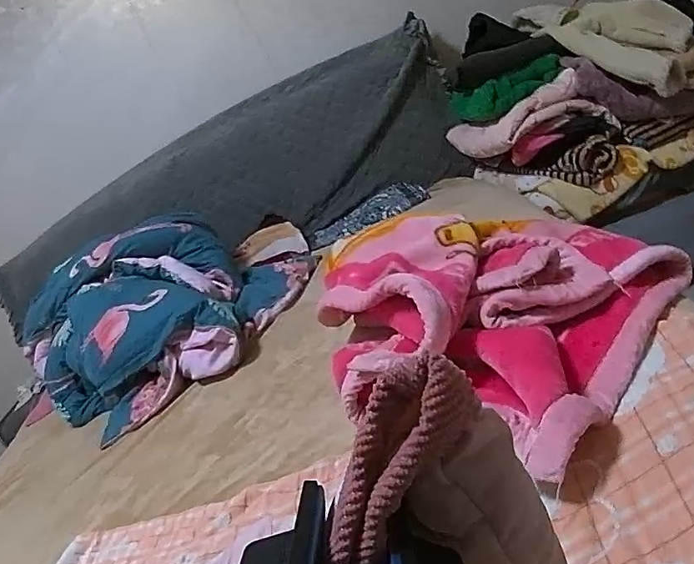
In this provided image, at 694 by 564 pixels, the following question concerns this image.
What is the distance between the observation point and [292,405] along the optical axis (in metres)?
0.808

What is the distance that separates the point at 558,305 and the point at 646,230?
0.931 m

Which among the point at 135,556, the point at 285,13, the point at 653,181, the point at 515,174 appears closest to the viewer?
the point at 135,556

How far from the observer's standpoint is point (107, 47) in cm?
192.9

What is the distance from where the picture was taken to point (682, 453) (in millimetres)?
360

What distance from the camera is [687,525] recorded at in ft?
0.976

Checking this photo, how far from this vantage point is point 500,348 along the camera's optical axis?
553 mm

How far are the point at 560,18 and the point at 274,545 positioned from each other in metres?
1.850

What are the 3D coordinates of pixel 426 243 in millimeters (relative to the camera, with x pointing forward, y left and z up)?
(778, -121, 61)

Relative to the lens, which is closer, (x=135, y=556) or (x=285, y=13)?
(x=135, y=556)

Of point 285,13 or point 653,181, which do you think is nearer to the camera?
point 653,181

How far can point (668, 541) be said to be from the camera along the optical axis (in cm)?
29.6

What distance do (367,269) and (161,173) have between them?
4.873ft

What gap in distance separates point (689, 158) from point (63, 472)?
6.249 feet

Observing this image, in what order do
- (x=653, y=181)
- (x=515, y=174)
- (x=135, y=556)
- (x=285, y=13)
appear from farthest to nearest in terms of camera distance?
(x=285, y=13) > (x=515, y=174) > (x=653, y=181) > (x=135, y=556)

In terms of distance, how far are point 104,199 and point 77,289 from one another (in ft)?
2.345

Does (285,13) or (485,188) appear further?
(285,13)

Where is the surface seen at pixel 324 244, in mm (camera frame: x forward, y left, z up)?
(1734, 77, 130)

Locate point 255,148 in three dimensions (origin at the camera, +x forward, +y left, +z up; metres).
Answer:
(1.909, 0.347, 0.523)

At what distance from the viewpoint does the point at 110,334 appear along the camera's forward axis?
1.153 m

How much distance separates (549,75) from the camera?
4.600ft

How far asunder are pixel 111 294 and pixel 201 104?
1102mm

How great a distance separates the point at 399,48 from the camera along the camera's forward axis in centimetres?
181.4
